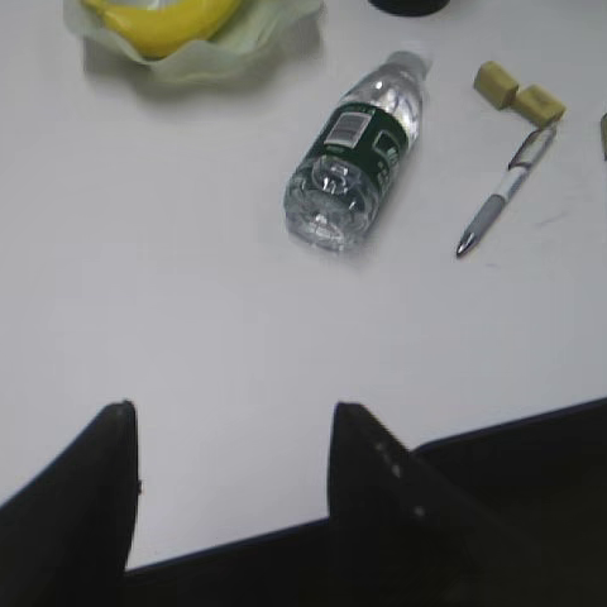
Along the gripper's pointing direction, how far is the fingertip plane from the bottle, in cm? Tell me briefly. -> The bottle: 28.2 centimetres.
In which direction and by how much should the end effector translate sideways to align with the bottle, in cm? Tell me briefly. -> From here, 7.9 centimetres to the right.
